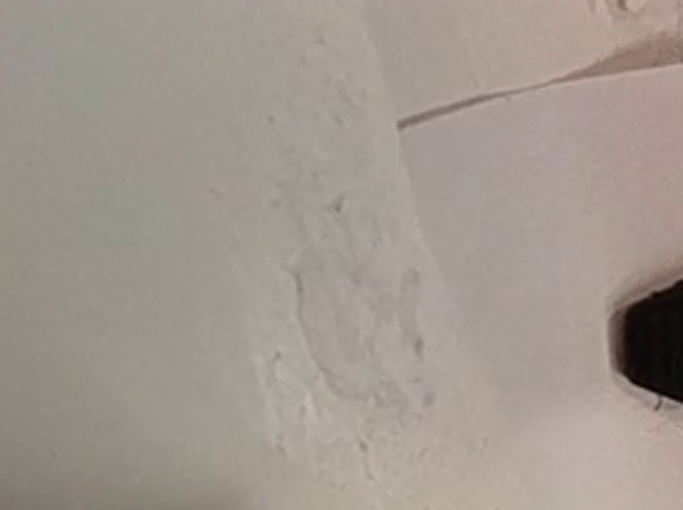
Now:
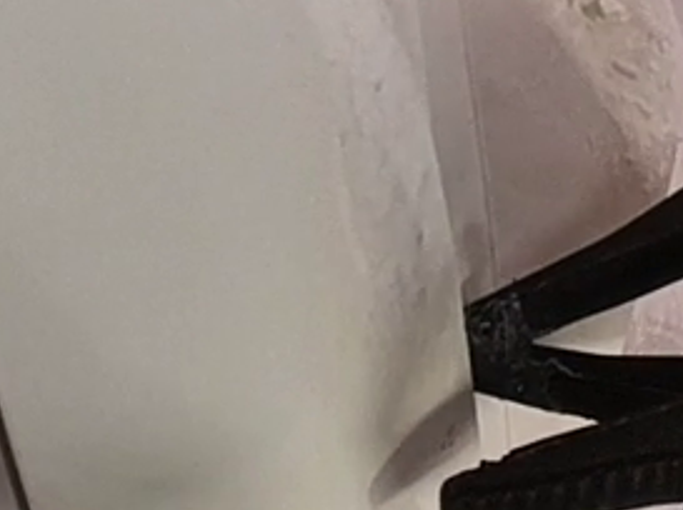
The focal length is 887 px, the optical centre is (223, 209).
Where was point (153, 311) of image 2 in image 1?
[72, 488]
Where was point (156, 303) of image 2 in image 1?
[74, 479]
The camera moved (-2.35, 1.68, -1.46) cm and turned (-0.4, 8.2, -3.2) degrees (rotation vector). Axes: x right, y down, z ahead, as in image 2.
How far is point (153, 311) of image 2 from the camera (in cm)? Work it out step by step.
In image 1: (72, 488)
Lens distortion: too large to triangulate
Depth by eye ≈ 10.6 cm
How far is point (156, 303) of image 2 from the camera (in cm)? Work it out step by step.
In image 1: (74, 479)
Lens distortion: too large to triangulate
Depth by eye ≈ 10.6 cm
